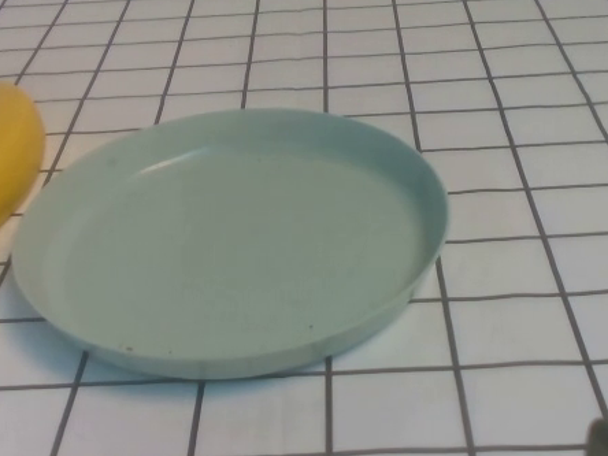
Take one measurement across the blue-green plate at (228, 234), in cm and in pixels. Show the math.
Real size ≈ 19.5 cm
Edges: (12, 271), (448, 219)
Size in the image = √((448 - 12)² + (271 - 219)²) = 439 px
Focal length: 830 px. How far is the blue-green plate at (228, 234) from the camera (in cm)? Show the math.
Distance = focal length · real size / size in the image = 830 · 19.5 / 439 = 36.9 cm
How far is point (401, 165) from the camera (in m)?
0.427
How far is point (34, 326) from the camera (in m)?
0.363
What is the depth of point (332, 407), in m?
0.317
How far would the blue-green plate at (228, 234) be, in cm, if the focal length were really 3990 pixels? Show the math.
Distance = focal length · real size / size in the image = 3990 · 19.5 / 439 = 177.2 cm
